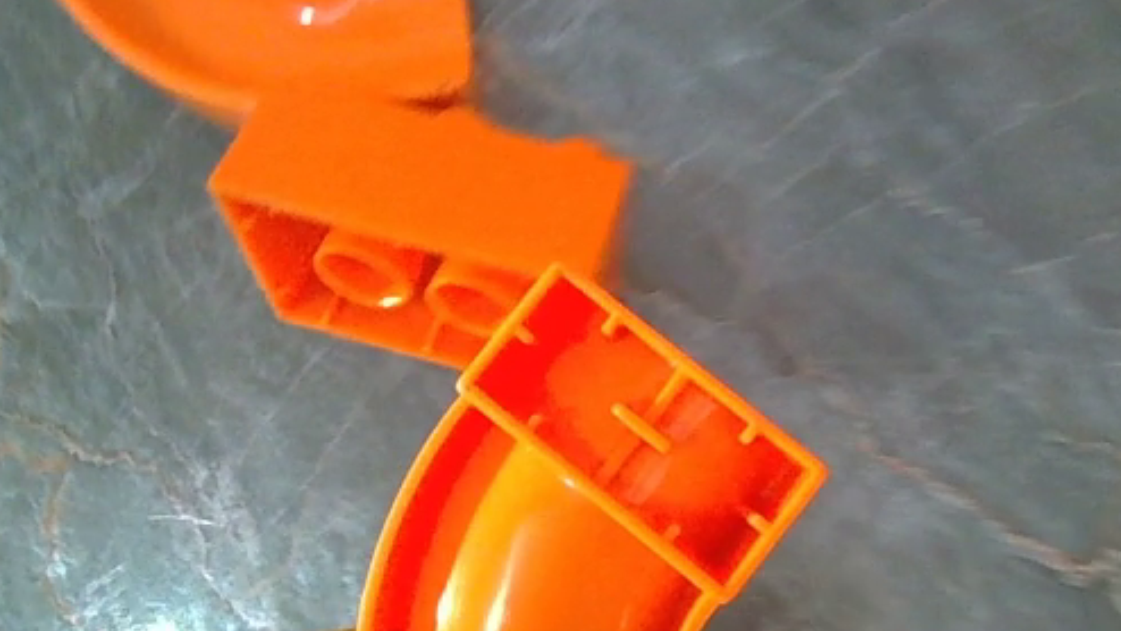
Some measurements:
Prompt: Set the gripper width for the orange lego seen at <395, 225>: how wide is it? Use centimeters.
Response: Roughly 4.8 cm.

